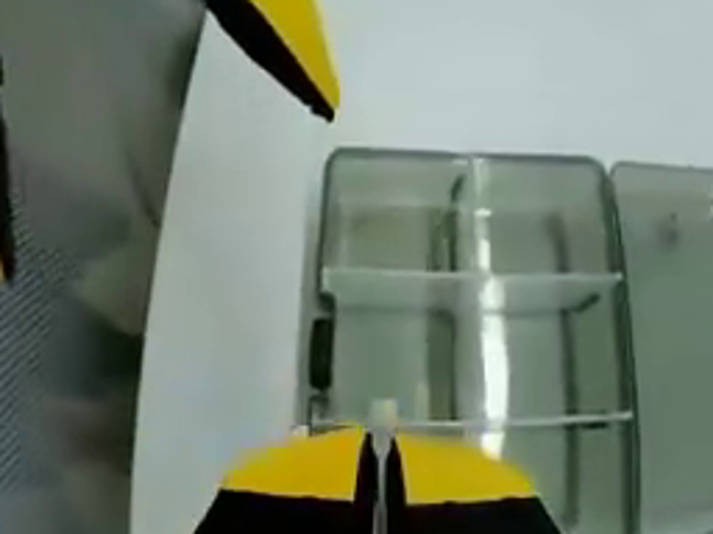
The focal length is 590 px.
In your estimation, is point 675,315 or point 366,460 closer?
point 366,460

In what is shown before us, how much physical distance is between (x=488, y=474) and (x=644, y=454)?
0.489 ft

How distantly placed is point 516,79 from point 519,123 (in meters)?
0.029

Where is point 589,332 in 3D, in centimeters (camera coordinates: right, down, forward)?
(9.9, 3.1, 24.0)

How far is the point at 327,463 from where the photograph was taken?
0.096m

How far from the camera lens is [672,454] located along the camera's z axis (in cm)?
20.6

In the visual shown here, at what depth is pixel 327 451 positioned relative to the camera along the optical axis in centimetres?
10.0

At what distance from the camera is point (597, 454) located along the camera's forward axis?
22.4cm

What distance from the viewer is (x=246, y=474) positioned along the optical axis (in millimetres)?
91

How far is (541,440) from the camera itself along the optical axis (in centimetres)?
23.8

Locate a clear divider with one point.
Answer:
[385, 415]

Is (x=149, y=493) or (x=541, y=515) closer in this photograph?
(x=541, y=515)

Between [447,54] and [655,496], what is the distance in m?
0.242

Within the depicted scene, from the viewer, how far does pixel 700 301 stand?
0.228 metres

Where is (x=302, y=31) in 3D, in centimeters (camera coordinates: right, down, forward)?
(-1.4, -6.0, 14.3)

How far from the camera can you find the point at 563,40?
305 millimetres

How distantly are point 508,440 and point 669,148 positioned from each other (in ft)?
0.581
